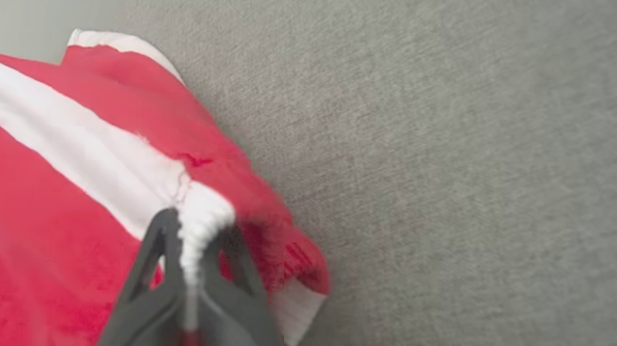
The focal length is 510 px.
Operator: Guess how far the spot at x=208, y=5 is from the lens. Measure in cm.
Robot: Roughly 25 cm from the viewpoint.
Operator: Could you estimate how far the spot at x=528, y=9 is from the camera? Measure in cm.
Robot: Depth: 14 cm.
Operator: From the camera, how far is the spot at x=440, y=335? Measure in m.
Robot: I'd say 0.12 m.
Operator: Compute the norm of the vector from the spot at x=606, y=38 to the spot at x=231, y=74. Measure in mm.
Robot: Roughly 123 mm.
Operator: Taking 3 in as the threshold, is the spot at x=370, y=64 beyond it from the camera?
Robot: yes
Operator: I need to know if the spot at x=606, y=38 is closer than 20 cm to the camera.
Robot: yes
